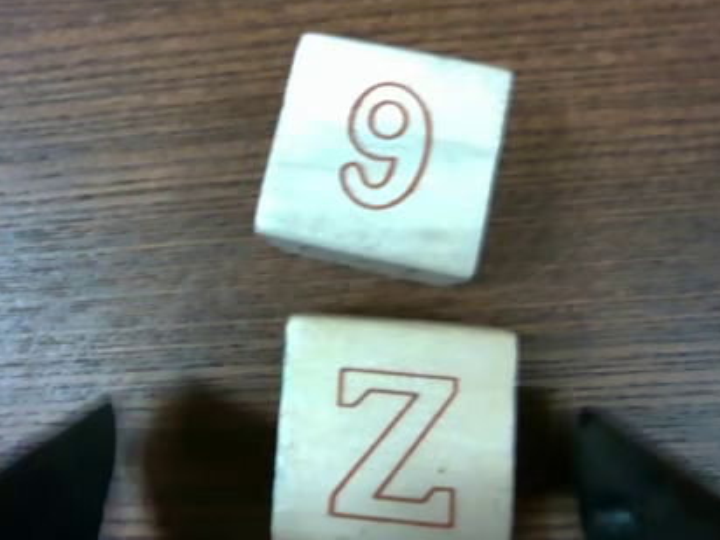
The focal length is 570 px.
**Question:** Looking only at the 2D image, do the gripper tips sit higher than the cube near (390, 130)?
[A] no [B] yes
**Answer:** [A]

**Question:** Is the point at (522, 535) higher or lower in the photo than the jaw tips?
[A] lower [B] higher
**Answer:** [A]

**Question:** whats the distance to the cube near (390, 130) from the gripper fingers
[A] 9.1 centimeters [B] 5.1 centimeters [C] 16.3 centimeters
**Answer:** [B]

